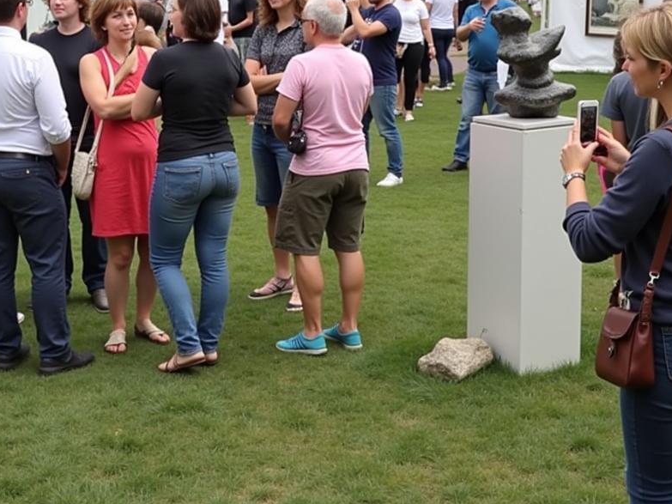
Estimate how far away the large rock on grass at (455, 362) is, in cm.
518.8
